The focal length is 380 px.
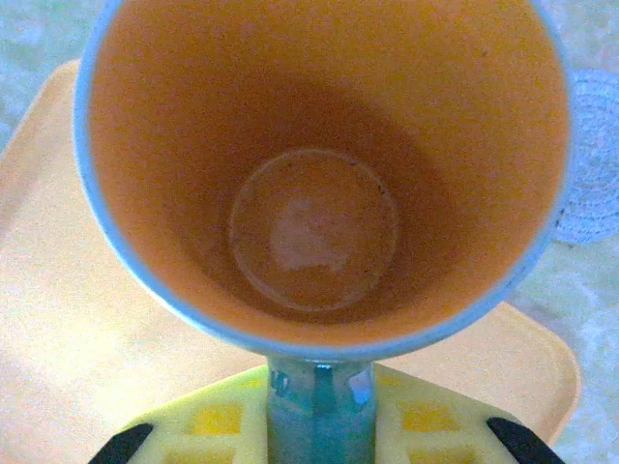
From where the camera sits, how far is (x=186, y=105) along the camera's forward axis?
3.43 inches

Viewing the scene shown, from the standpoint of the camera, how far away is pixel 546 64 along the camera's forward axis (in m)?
0.063

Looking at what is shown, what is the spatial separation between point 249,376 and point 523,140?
0.072 m

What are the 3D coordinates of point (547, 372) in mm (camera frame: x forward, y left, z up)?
(230, -146, -87)

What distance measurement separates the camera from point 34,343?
0.244m

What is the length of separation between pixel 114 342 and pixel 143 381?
0.031 m

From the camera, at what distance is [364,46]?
0.090 metres

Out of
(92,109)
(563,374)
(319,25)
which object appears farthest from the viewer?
(563,374)

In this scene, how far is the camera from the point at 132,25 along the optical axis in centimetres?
6.6

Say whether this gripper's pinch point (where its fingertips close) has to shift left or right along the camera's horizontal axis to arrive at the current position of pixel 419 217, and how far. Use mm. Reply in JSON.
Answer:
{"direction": "right", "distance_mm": 30}

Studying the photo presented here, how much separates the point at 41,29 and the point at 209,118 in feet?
0.802

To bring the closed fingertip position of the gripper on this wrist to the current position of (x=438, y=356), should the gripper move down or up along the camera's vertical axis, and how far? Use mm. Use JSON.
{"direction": "down", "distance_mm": 41}

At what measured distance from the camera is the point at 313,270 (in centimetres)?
13.0

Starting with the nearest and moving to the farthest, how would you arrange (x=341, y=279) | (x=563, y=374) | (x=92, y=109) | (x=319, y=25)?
(x=92, y=109) → (x=319, y=25) → (x=341, y=279) → (x=563, y=374)

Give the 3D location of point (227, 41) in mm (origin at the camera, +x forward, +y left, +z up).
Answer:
(84, 19, 43)

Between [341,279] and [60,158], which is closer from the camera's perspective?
[341,279]

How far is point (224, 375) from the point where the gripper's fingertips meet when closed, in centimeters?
16.6

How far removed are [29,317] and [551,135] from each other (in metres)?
0.298

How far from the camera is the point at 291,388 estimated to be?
2.59 inches

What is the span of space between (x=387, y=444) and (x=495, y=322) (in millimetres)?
204

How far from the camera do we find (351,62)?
0.313 feet

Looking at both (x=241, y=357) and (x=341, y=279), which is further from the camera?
(x=241, y=357)

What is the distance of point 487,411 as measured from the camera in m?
0.065

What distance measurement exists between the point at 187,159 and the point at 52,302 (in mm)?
214

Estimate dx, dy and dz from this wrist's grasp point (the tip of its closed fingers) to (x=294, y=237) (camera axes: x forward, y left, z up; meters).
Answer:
(0.040, 0.008, 0.035)

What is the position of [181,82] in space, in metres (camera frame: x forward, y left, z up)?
(0.083, 0.029, 0.033)

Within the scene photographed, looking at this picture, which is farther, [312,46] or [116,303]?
[116,303]
